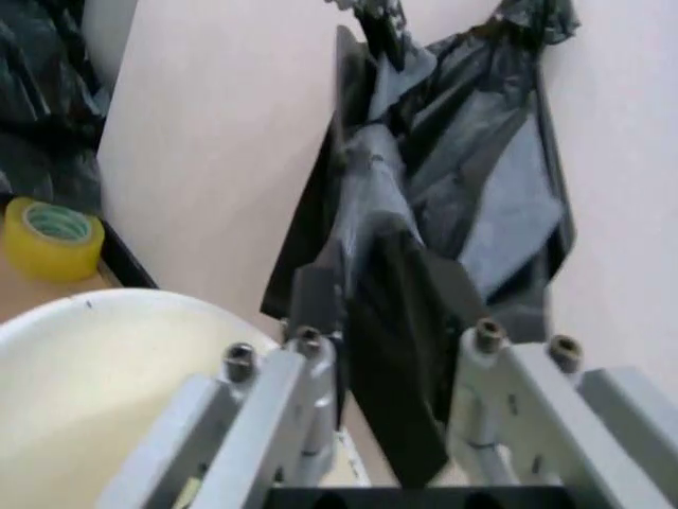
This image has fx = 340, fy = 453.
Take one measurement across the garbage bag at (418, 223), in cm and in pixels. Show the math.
Actual size ~ 26.9 cm
Edge pixels: (304, 192), (559, 263)
Apparent size = sqrt((559 - 304)**2 + (263 - 192)**2) = 265 px
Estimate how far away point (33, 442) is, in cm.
21.5
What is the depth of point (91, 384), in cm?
24.5
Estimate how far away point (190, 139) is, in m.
0.590
